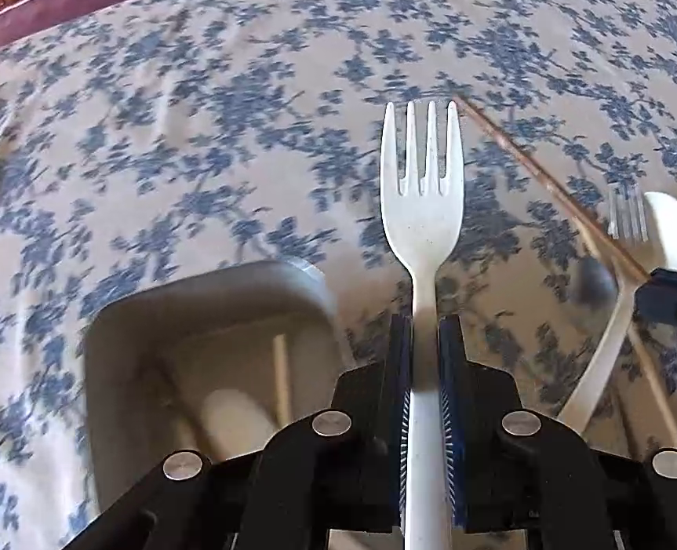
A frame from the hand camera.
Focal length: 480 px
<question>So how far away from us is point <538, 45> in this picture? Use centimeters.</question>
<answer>37.9</answer>
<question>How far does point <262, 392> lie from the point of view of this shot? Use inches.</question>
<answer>9.5</answer>
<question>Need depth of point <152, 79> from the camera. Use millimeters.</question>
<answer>403</answer>
